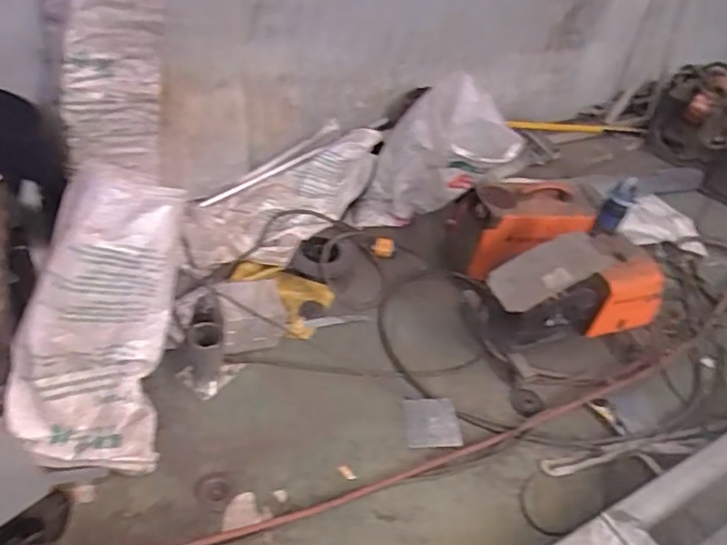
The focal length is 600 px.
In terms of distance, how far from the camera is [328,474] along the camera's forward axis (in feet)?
5.096

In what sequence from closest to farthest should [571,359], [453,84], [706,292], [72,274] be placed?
[72,274], [453,84], [571,359], [706,292]

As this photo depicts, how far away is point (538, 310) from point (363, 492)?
65.8 cm

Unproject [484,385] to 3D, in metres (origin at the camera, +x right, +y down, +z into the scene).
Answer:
(0.346, 0.328, 1.796)

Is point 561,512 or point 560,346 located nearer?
point 561,512

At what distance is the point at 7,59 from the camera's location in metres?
1.744

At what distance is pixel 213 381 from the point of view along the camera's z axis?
5.478 feet

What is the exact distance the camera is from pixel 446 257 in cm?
233.6

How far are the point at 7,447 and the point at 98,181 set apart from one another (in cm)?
56.5

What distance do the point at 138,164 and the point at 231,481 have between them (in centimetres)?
95.0

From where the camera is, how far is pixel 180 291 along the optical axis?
5.892 feet

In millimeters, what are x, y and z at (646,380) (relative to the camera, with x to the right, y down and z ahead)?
(851, 324, 1906)

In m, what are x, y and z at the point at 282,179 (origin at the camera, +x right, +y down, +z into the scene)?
(-0.301, -0.343, 2.192)

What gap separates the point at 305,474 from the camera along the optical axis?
60.93 inches

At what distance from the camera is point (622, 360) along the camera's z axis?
197.5cm

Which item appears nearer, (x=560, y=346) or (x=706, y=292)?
(x=560, y=346)

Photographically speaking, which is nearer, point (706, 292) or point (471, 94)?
point (471, 94)

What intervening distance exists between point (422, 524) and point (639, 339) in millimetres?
993

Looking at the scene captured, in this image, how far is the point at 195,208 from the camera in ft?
6.648

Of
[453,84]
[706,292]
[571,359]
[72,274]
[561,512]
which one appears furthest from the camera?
[706,292]

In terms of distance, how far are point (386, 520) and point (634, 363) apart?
0.968 meters

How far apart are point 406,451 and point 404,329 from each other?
0.417m

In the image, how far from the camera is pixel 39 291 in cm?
132.1
